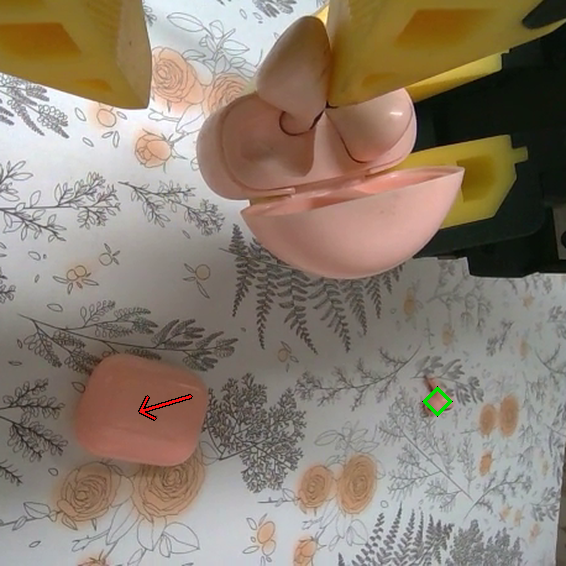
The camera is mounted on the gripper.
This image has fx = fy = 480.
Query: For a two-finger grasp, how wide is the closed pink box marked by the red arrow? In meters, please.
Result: ~0.058 m
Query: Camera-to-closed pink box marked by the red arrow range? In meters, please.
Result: ~0.208 m
